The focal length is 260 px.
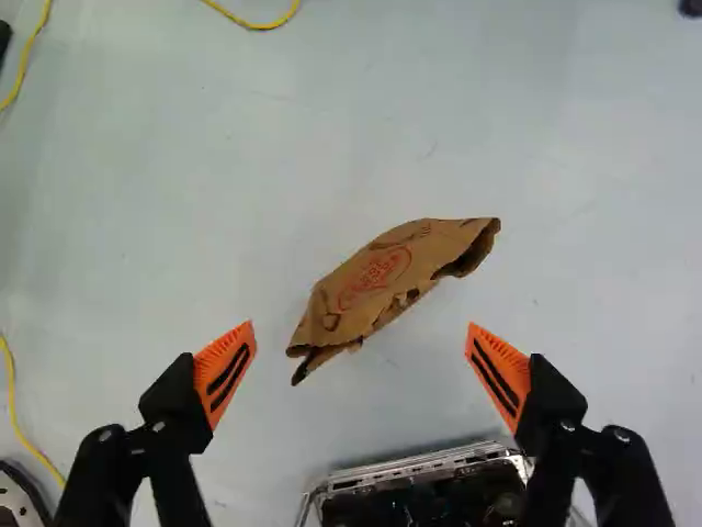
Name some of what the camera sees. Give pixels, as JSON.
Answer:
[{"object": "long yellow cord", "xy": [252, 26]}]

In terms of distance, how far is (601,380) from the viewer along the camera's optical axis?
0.655 meters

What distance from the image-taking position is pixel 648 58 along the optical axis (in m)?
0.620

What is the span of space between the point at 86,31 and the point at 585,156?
143.8 centimetres

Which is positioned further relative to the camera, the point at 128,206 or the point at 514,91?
the point at 128,206

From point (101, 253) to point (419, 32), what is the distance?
1049mm

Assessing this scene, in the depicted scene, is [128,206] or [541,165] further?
[128,206]

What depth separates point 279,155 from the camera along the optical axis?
2.261ft

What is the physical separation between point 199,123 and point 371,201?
51.3 cm

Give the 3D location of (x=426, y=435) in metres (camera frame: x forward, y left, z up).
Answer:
(0.702, -0.175, -0.440)

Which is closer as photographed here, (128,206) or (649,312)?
(649,312)

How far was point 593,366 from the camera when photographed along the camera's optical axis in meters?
0.654

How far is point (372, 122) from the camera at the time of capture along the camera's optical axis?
2.201ft

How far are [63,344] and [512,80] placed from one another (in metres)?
1.443

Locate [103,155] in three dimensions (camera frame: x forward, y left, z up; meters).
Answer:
(0.725, 0.731, 0.331)

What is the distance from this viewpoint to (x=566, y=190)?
0.644 metres

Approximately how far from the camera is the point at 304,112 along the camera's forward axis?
2.237ft

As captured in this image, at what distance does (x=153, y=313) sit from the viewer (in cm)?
72.5
